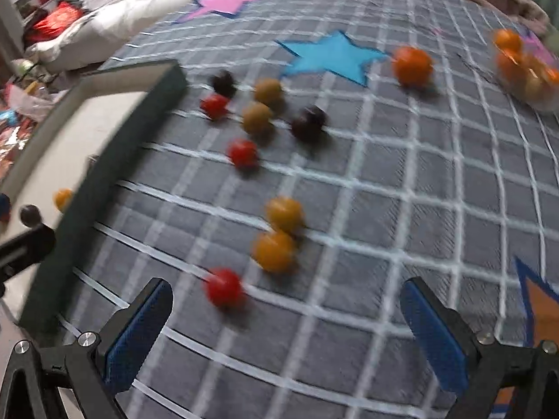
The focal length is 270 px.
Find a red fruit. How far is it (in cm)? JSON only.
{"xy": [224, 289], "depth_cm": 13.5}
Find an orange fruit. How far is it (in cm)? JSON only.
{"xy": [411, 63], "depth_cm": 19.8}
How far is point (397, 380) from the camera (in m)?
0.112
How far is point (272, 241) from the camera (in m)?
0.143
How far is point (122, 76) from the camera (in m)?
0.277
